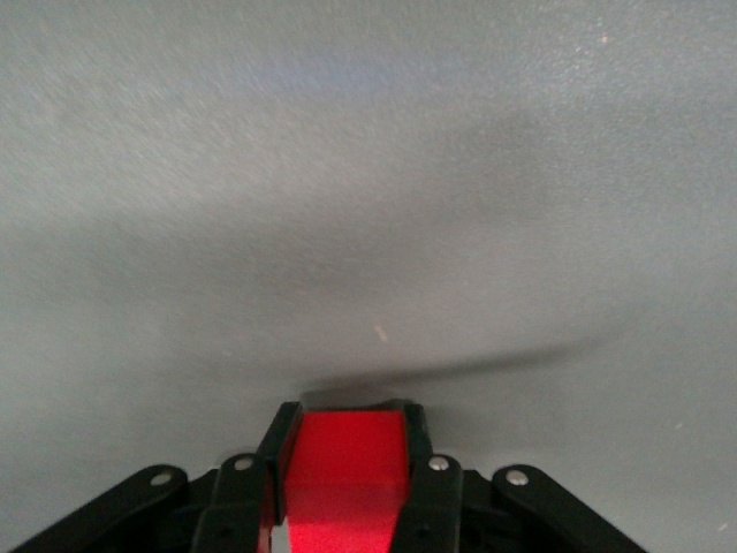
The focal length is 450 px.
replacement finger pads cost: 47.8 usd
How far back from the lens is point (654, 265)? Approximately 13.5 cm.
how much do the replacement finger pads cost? 47.8 usd
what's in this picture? a black gripper has a red block between its fingers, against a plain grey surface.
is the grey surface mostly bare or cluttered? mostly bare
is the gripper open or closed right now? it's closed around something.
